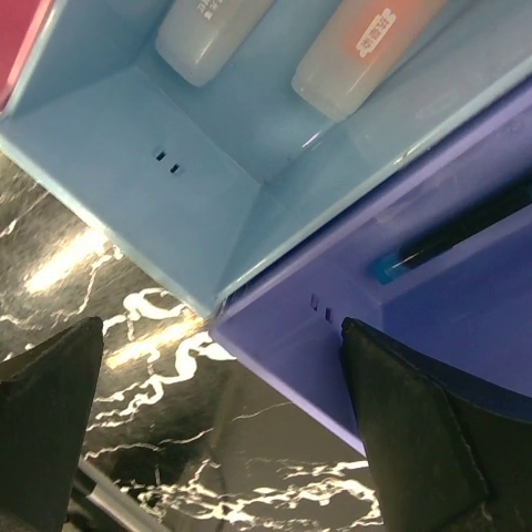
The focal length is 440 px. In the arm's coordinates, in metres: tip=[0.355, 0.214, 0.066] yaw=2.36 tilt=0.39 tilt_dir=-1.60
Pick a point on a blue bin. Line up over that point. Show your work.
Blue bin: pixel (267, 171)
Going straight down, the gripper lands at: (254, 246)
Gap right in the image ≈ 0.005 m
Gap up in the image ≈ 0.036 m
Image right, in the arm's axes = (cos(yaw), sin(yaw)) = (cos(2.36), sin(2.36)) = (-0.710, 0.704)
Image up, in the arm's axes = (-sin(yaw), cos(yaw)) = (-0.704, -0.710)
Move = gap right · image right + gap up · image up = 0.005 · (-0.710, 0.704) + 0.036 · (-0.704, -0.710) = (-0.029, -0.022) m
New position = tip + move = (0.355, 0.214) + (-0.029, -0.022) = (0.326, 0.192) m
Distance to move = √((-0.029)² + (-0.022)²) = 0.036 m
Lined up before the move (within 0.02 m)? 0.036 ≥ 0.02, so no
